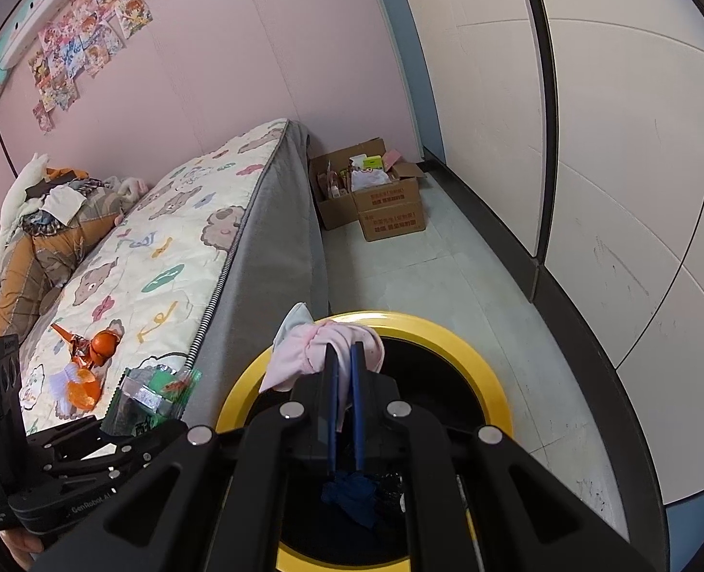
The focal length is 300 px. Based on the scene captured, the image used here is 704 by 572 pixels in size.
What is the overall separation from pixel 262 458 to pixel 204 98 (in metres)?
1.78

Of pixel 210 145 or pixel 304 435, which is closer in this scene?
pixel 304 435

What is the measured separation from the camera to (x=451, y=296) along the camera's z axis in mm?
997

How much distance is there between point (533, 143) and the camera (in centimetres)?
55.3

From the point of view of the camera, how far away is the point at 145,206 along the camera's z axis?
109.6 cm

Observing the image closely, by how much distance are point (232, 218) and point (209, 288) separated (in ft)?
0.71

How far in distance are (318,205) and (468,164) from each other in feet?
2.39

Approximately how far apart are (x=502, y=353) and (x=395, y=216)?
0.73 metres

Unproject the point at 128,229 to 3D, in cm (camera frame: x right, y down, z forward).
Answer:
(-87.4, -21.6, 90.4)

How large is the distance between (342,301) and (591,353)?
0.86 m

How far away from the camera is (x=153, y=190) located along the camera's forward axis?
1282mm

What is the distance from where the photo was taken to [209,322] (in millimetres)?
377

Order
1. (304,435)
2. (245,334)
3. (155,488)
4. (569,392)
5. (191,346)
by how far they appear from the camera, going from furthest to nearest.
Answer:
(569,392) > (245,334) > (191,346) > (304,435) > (155,488)

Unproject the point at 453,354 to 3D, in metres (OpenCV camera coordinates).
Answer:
(0.095, 0.065, 0.260)

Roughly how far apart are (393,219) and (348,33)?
1025 millimetres

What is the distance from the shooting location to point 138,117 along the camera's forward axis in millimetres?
1202

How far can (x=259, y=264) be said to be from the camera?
509mm

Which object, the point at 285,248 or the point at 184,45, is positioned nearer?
the point at 285,248

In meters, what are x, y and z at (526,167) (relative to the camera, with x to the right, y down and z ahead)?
(0.457, -0.302, 0.628)

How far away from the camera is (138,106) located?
3.791 ft

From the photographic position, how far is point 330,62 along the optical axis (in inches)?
47.75

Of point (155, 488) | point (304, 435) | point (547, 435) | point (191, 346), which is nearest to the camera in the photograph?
point (155, 488)

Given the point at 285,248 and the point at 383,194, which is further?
the point at 383,194
